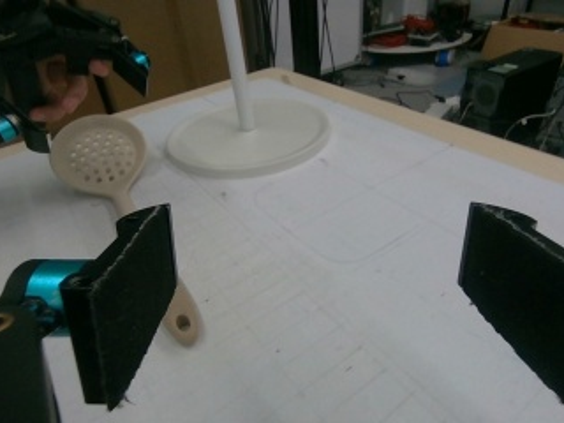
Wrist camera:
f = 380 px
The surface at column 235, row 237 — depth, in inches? Around 13.2 inches.
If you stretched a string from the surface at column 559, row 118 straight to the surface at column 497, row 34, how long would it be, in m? It comes to 1.142 meters.
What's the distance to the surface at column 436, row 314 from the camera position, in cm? Somewhere near 25.0 centimeters.
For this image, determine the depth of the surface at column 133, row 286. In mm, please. Around 80 millimeters.
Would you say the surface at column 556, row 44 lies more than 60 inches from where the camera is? yes
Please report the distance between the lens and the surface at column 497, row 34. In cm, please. Estimated at 242.3 centimeters.
